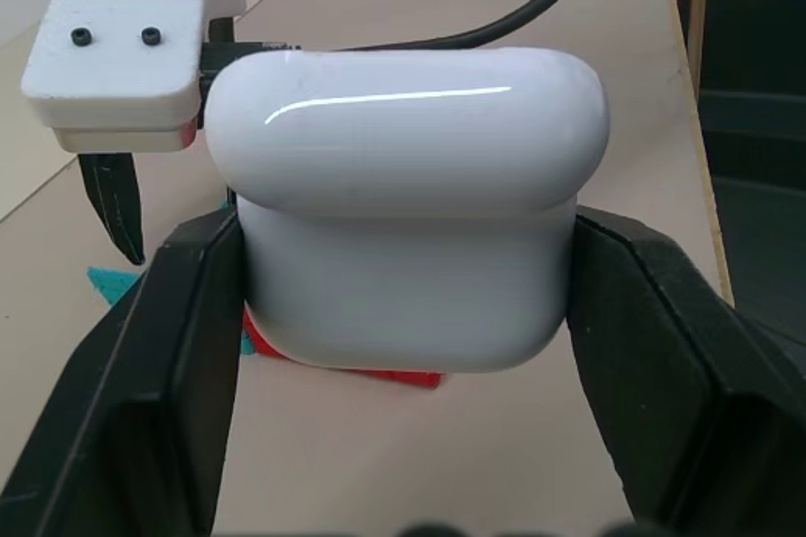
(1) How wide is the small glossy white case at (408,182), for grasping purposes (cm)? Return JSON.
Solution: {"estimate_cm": 4.8}
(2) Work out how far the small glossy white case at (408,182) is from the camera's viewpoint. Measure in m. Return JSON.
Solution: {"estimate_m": 0.074}
